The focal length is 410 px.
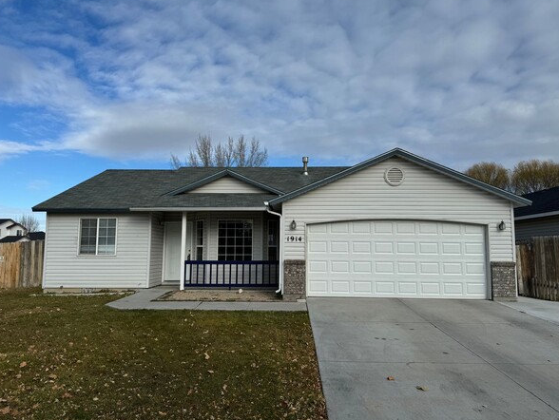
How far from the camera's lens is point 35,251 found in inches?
615

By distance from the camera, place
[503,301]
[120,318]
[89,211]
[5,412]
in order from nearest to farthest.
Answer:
[5,412], [120,318], [503,301], [89,211]

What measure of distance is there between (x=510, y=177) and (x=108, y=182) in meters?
40.2

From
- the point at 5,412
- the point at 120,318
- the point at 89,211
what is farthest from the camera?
the point at 89,211

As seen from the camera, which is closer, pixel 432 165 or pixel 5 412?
pixel 5 412

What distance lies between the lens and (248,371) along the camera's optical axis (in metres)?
5.63

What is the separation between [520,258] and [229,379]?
1101 cm

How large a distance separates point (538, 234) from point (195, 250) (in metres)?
12.8

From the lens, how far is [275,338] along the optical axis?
24.0 feet

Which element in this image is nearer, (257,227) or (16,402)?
(16,402)

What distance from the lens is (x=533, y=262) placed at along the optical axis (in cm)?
1246

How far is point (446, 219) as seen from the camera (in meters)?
11.6

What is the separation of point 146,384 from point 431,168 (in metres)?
9.50

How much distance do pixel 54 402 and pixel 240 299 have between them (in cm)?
705

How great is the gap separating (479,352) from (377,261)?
5100mm

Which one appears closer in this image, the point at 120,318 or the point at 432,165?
the point at 120,318

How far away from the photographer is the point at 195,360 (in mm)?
6056

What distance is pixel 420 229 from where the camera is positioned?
11.7 m

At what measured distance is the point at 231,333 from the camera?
767cm

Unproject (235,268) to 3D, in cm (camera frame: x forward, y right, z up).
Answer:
(1410, -151, -201)

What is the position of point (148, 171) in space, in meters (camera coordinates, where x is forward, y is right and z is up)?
(17.75, -5.66, 1.67)

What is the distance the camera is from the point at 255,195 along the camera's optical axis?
48.1 feet

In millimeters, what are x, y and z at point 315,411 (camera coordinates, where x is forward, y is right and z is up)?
(4485, 388, -2192)
